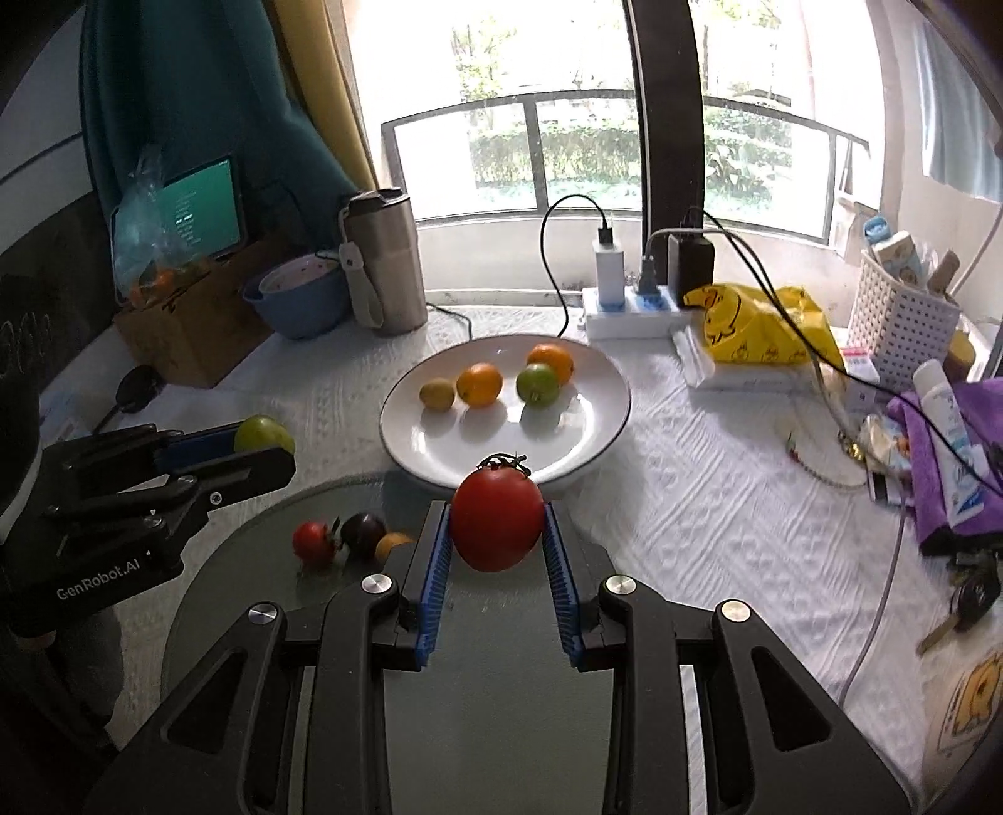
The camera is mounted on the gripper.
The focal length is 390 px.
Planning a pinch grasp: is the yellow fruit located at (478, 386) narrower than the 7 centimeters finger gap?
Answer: Yep.
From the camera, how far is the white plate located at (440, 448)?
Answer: ~27.4 centimeters.
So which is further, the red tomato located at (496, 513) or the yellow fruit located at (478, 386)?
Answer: The yellow fruit.
